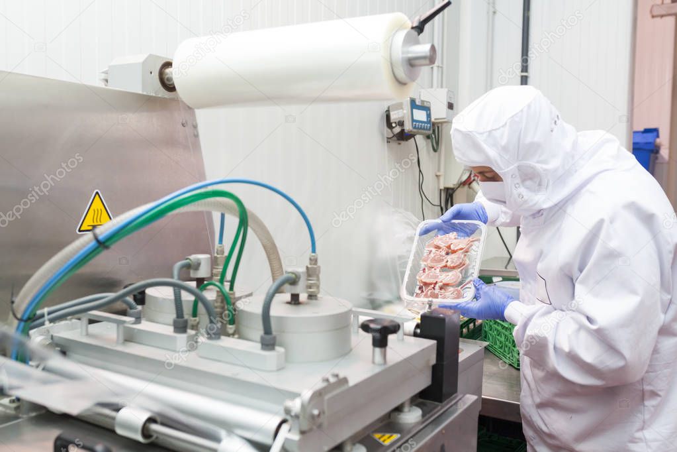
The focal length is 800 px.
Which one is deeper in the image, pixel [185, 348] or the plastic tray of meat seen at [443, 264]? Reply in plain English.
Farther: the plastic tray of meat seen at [443, 264]
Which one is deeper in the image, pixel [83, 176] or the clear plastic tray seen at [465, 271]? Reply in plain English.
Farther: the clear plastic tray seen at [465, 271]
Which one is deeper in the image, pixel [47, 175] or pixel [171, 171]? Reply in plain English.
Farther: pixel [171, 171]
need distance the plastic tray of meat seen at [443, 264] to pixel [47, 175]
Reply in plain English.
3.0 ft or so.
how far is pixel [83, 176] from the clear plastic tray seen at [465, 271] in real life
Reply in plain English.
Approximately 2.9 ft.
